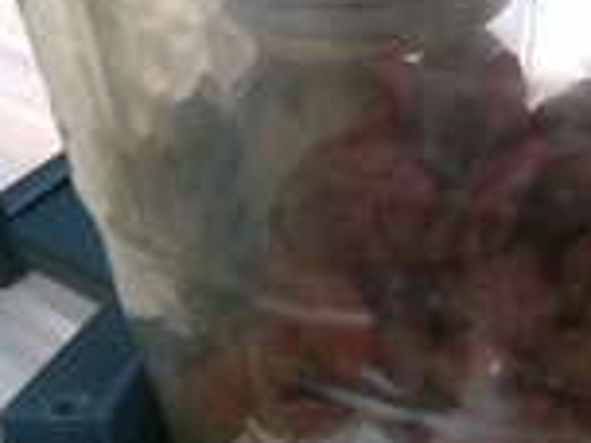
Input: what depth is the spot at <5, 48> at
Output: About 12.8 in from the camera.
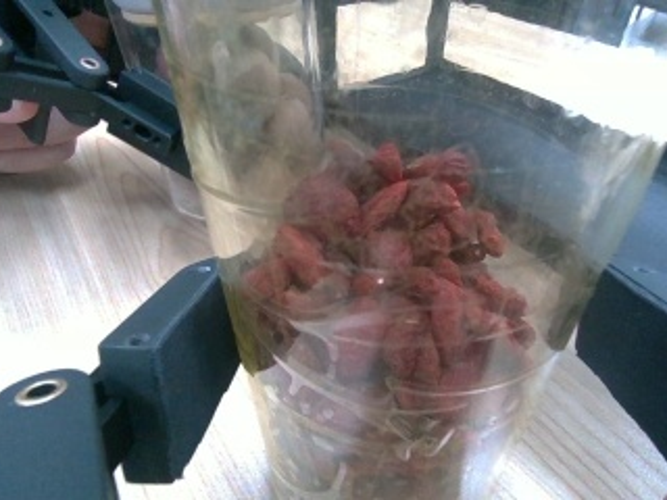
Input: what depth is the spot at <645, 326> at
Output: About 2.8 in from the camera.
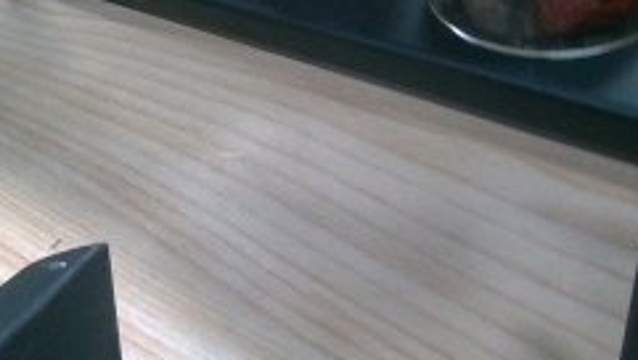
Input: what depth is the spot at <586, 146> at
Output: About 6.5 in from the camera.
